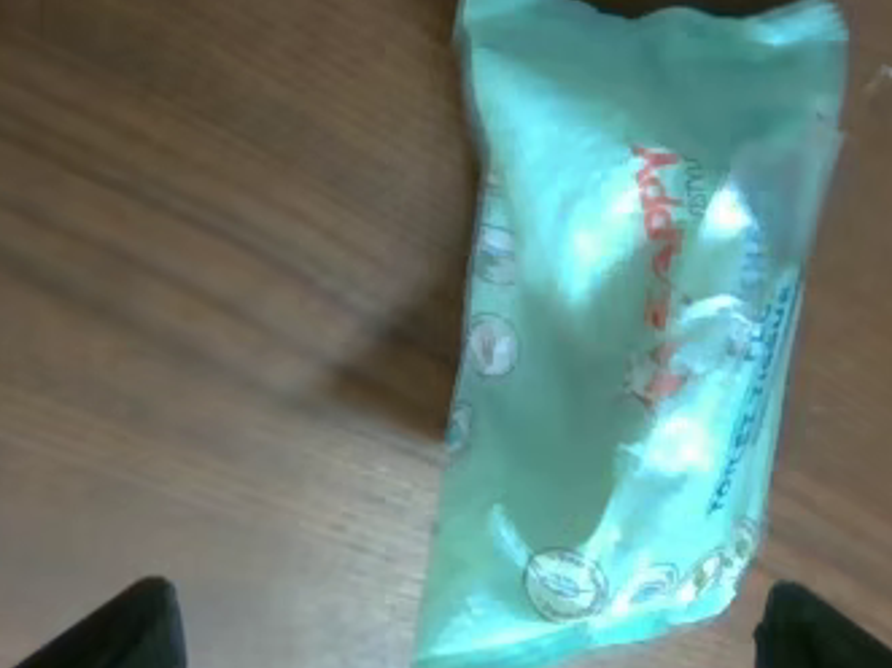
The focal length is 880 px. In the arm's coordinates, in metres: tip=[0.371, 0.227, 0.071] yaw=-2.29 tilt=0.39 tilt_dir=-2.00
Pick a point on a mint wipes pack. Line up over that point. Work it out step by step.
Mint wipes pack: pixel (653, 119)
Spot straight below the gripper: (314, 370)
Gap right in the picture ≈ 0.046 m
Gap up in the picture ≈ 0.049 m
Picture right, in the arm's axes = (cos(yaw), sin(yaw)) = (cos(-2.29), sin(-2.29)) = (-0.659, -0.752)
Picture up, in the arm's axes = (-sin(yaw), cos(yaw)) = (0.752, -0.659)
Move = gap right · picture right + gap up · picture up = 0.046 · (-0.659, -0.752) + 0.049 · (0.752, -0.659) = (0.007, -0.067) m
Goal = tip + move = (0.371, 0.227) + (0.007, -0.067) = (0.378, 0.160) m
Distance to move = √(0.007² + (-0.067)²) = 0.067 m
Lined up before moving (within 0.02 m)? 0.067 ≥ 0.02, so no
